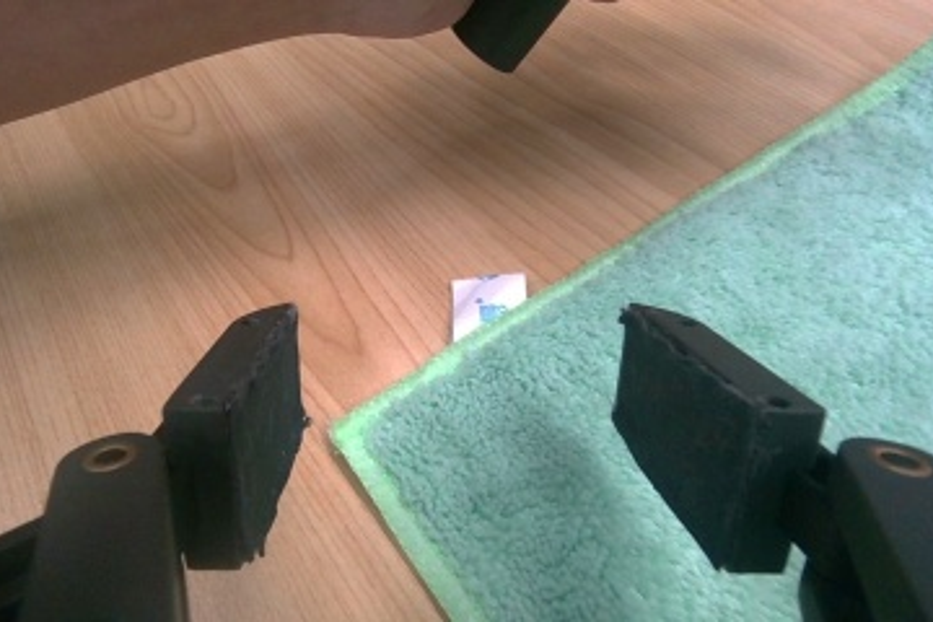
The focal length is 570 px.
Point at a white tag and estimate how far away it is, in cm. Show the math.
Pixel: (491, 294)
Opposite edges: (454, 308), (514, 308)
Size in pixels = 514 − 454 = 60 px
Real size ≈ 1.6 cm
Depth = focal length × real size ÷ size in pixels = 570 × 1.6 ÷ 60 = 15.2 cm
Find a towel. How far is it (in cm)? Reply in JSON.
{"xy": [802, 255], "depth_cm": 16.0}
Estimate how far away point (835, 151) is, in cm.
18.3
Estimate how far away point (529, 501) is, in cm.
12.4
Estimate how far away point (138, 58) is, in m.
0.14
